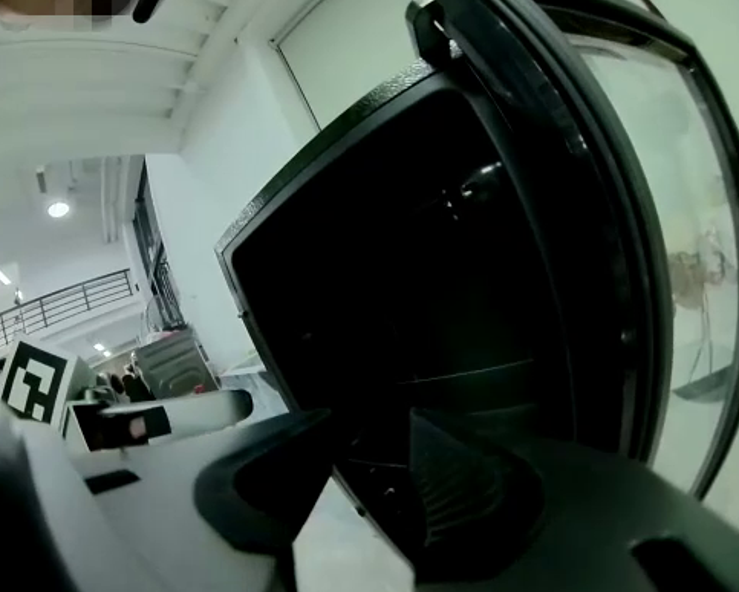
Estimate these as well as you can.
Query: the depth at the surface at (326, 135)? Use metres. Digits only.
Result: 0.167
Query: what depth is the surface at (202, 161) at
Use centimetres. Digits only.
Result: 133.6
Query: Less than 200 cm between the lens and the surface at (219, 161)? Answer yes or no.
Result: yes
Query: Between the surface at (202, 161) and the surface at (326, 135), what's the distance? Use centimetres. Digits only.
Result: 188.2
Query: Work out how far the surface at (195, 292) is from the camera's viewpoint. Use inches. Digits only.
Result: 77.5
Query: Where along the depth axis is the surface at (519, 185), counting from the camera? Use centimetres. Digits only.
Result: 12.1
